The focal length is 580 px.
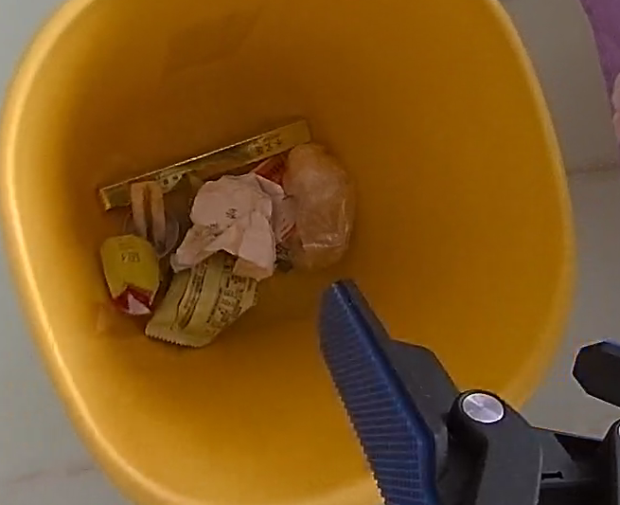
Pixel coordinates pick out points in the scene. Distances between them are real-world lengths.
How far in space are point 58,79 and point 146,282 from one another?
17.6 cm

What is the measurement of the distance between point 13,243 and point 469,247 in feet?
0.717

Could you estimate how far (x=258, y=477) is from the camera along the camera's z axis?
22.3cm

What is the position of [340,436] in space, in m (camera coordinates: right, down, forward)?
(0.017, 0.082, 0.253)

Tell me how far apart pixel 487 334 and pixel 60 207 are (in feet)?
0.693

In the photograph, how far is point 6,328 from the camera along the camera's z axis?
49.6cm

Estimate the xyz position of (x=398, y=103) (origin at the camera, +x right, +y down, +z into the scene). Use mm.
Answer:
(50, -79, 311)

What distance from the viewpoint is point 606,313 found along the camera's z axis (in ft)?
1.392

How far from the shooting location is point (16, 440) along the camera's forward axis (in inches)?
19.90

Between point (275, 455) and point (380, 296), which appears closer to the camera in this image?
point (275, 455)

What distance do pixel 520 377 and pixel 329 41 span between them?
193mm

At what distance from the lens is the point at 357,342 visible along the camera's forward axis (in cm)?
10.4

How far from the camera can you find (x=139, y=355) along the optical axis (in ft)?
1.096

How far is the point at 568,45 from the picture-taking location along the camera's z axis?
0.363 meters

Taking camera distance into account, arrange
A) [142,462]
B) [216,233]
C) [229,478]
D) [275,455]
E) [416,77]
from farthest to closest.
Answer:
[216,233] > [416,77] > [275,455] > [229,478] > [142,462]

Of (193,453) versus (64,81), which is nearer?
(64,81)

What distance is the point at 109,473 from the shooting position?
17.7 cm

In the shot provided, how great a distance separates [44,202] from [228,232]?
5.75 inches

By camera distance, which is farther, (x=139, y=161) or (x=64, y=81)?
(x=139, y=161)

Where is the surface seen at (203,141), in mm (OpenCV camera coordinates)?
(-72, -75, 383)

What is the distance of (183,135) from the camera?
370 millimetres

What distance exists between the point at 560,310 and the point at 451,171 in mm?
97

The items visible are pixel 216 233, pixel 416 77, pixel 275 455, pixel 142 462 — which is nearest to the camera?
pixel 142 462
